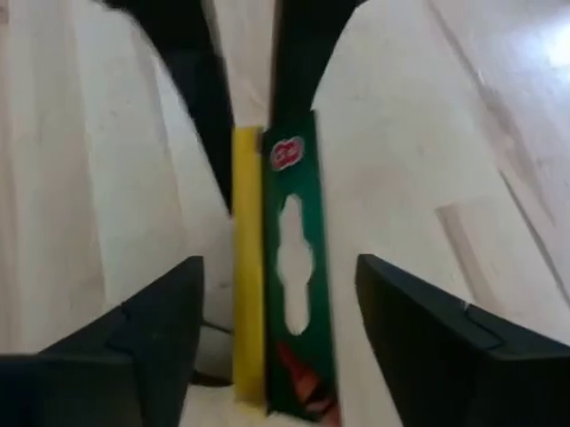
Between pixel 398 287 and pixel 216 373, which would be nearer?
pixel 398 287

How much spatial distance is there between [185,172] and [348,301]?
0.368ft

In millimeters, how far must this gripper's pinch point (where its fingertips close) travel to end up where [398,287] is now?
34

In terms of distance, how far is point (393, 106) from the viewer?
23.7cm

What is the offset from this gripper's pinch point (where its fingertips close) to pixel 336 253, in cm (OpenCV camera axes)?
(2.5, 0.2, 9.6)

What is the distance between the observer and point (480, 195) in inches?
8.66

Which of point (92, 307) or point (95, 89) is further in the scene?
point (95, 89)

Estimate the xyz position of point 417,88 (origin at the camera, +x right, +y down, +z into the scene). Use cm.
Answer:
(8.0, -7.6, 24.2)

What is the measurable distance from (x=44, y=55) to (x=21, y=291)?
0.505ft

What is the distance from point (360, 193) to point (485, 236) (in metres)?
0.07

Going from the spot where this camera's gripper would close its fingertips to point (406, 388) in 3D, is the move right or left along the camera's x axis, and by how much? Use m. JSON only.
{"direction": "right", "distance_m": 0.024}

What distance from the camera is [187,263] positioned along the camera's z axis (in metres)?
0.10

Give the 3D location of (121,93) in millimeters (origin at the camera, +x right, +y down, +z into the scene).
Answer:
(-101, -75, 231)

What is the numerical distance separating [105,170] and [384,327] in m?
0.18

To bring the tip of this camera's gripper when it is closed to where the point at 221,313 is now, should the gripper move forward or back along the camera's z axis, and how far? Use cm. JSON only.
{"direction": "forward", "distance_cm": 8.2}

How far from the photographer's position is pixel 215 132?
0.12m

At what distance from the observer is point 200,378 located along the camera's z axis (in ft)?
0.59

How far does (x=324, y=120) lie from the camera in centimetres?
23.2

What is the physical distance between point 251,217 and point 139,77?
0.552ft

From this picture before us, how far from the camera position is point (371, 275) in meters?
0.10

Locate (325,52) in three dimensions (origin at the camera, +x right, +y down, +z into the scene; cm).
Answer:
(1.1, -4.5, 11.0)

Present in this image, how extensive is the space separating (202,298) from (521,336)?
70 mm

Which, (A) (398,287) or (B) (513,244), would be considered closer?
(A) (398,287)

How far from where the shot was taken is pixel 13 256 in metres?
0.19

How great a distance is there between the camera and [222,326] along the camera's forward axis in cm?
19.0

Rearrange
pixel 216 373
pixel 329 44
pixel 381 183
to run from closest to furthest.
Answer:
pixel 329 44 < pixel 216 373 < pixel 381 183

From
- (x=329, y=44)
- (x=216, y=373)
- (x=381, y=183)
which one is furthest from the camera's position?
(x=381, y=183)
